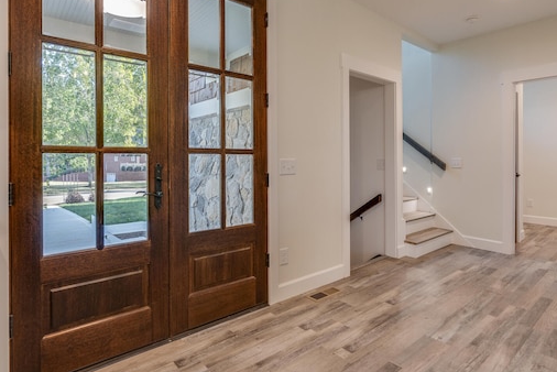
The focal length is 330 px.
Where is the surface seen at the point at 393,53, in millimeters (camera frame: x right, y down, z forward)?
(1333, -1540, 3742)

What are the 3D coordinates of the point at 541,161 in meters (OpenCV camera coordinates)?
(4.43, -0.43, 5.55)

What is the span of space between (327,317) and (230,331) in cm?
71

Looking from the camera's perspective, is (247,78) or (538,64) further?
(538,64)

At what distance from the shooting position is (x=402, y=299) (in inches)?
110

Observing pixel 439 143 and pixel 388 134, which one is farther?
pixel 439 143

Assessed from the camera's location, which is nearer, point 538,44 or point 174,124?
point 174,124

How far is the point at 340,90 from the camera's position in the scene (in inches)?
123

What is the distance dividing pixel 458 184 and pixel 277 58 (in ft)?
10.7

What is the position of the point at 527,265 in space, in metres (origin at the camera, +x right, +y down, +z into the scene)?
(2.72, 0.86, 3.64)

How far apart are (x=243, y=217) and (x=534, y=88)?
581 centimetres

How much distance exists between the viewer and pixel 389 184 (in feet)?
12.8

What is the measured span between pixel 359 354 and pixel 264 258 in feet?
3.14

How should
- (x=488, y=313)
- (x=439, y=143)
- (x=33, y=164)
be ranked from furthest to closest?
(x=439, y=143), (x=488, y=313), (x=33, y=164)

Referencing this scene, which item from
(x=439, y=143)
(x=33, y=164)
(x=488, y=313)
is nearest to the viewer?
(x=33, y=164)

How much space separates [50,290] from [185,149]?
1.05 metres

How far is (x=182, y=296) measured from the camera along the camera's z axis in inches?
87.3

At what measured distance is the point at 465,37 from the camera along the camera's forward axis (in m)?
4.29

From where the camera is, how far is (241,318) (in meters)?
2.47

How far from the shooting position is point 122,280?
6.50ft

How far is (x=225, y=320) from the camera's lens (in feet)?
7.96

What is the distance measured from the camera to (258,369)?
1903mm

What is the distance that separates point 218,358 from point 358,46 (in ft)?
9.85
